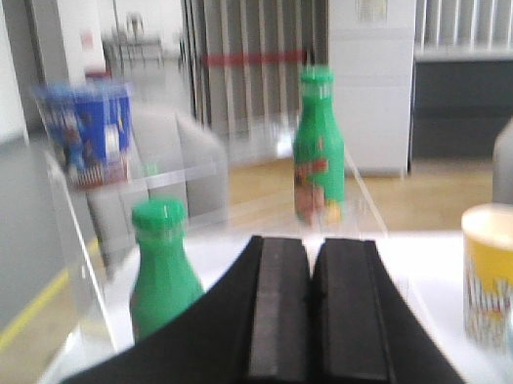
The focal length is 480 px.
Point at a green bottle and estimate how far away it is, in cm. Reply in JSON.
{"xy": [318, 145], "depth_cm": 56.8}
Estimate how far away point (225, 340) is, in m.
0.07
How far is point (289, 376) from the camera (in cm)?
7.1
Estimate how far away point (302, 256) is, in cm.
10.5
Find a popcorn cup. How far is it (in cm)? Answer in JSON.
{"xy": [493, 248], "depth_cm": 60.7}
